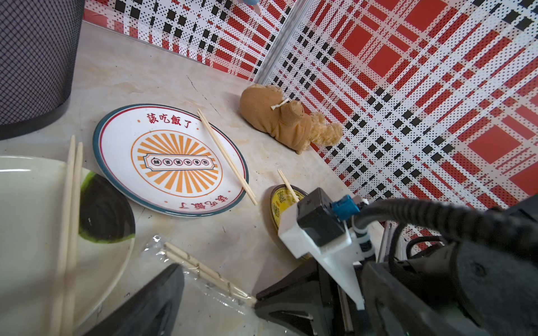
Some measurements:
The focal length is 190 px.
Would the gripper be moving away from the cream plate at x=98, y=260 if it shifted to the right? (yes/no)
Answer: Yes.
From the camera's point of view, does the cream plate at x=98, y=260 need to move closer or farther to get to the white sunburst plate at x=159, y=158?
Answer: Farther.
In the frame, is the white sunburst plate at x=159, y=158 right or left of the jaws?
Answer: Left.
